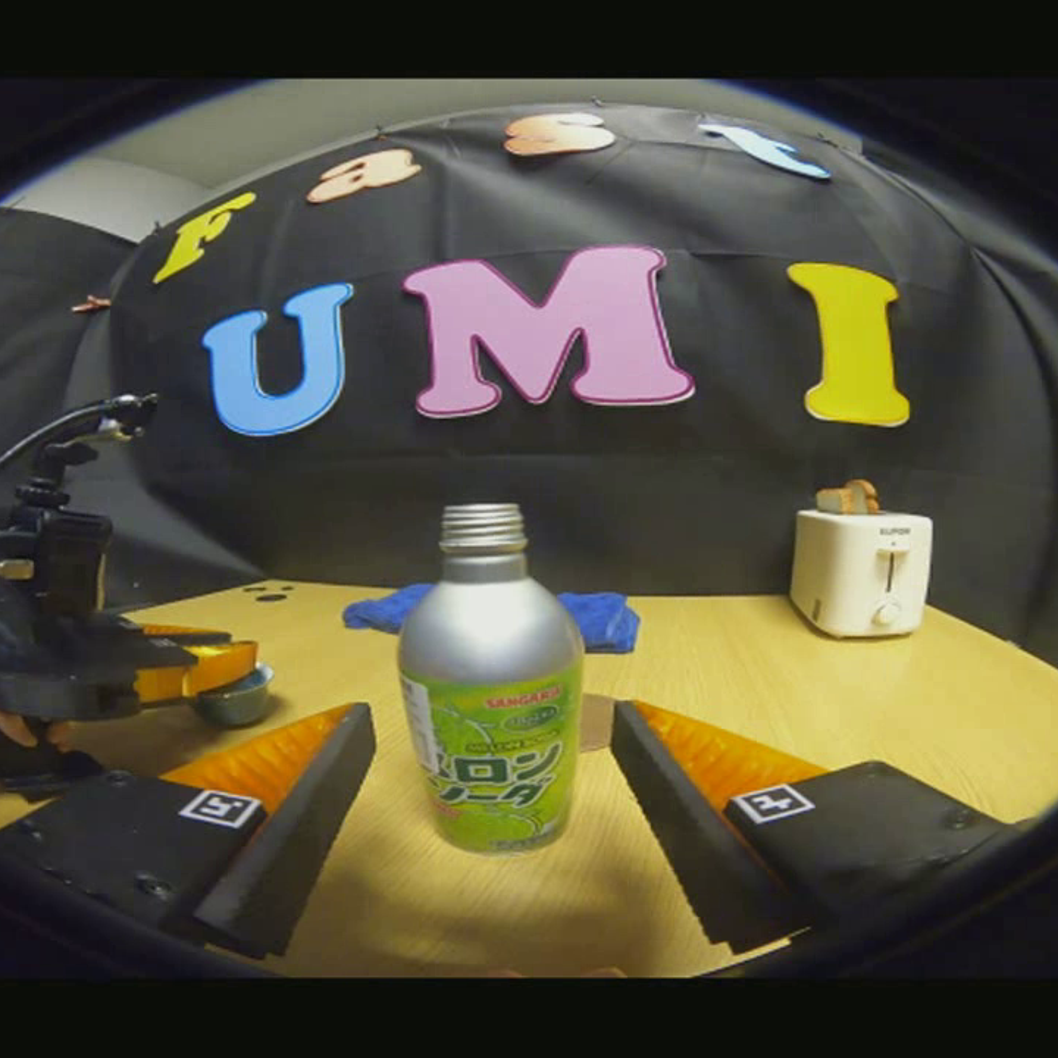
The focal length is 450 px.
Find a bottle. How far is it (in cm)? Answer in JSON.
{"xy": [490, 656], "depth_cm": 13.4}
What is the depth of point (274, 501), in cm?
69.6
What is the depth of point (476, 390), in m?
0.551
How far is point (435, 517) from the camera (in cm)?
64.1
